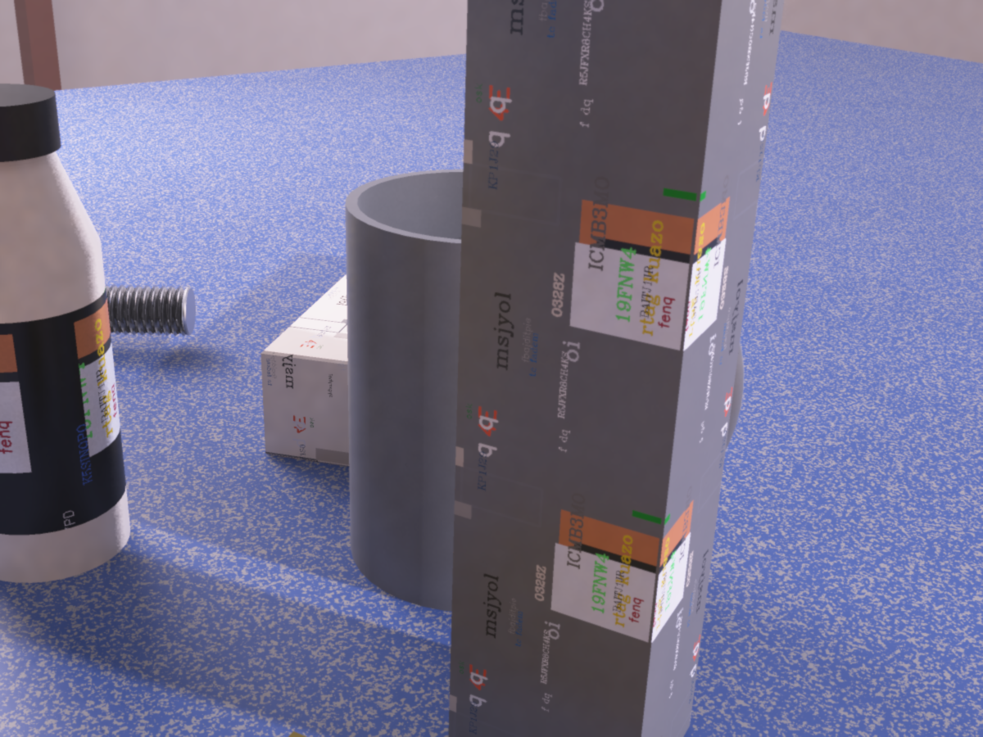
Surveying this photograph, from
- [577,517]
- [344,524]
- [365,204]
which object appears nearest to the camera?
[577,517]

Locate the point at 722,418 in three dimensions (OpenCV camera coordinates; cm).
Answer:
(4.6, 1.0, 23.5)

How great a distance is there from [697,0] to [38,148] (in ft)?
0.576

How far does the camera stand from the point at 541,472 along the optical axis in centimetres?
22.2

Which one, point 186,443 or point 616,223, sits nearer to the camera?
point 616,223

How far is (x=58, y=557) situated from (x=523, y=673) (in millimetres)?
144

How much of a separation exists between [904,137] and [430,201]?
649 mm

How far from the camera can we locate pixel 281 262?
0.565 meters

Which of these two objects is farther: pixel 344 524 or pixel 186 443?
pixel 186 443

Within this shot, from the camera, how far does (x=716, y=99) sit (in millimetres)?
185

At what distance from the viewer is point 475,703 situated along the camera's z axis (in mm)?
251

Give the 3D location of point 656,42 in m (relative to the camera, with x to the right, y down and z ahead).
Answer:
(0.026, -0.051, 0.183)

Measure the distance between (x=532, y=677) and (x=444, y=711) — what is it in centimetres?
4.3

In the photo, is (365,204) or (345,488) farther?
(345,488)

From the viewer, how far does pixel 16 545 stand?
31.1 cm

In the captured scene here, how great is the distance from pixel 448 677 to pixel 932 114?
823 mm

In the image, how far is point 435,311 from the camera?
0.912 feet

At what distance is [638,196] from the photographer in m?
0.194

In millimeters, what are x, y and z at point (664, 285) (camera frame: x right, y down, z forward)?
(29, -14, 197)

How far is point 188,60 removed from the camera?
8.402 feet

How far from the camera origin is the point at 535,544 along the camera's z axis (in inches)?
9.01

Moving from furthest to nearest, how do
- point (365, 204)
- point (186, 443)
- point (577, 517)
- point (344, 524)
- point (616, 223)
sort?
point (186, 443) → point (344, 524) → point (365, 204) → point (577, 517) → point (616, 223)

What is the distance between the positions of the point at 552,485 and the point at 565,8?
0.284 ft
